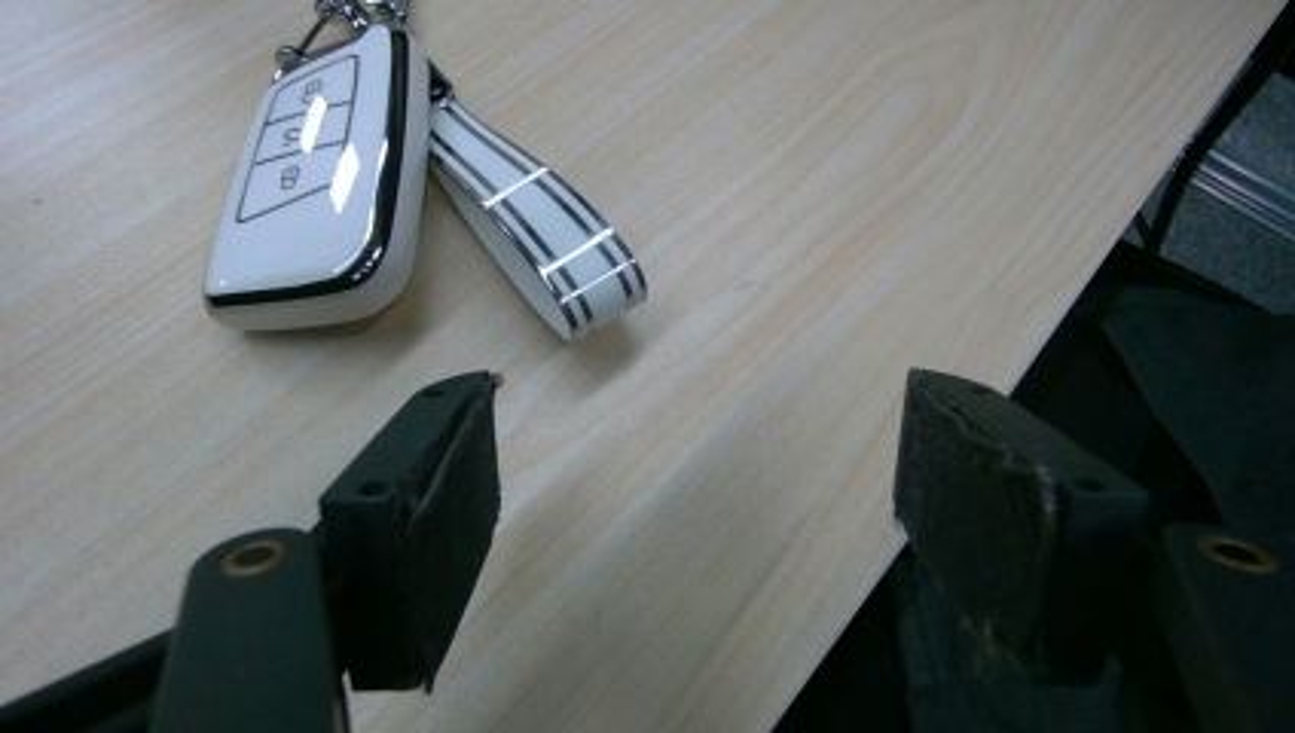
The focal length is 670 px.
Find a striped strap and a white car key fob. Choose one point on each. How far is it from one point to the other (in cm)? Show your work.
Striped strap: at (569, 264), depth ≈ 12.3 cm
White car key fob: at (316, 236), depth ≈ 12.0 cm
Gap across the image ≈ 4.6 cm
Depth gap = 12.3 - 12.0 = 0.3 cm
Distance = √(gap across the image² + depth gap²) = √(4.6² + 0.3²) = 4.6 cm
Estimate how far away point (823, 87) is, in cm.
17.5
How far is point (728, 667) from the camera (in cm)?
11.5
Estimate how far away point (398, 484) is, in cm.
6.7
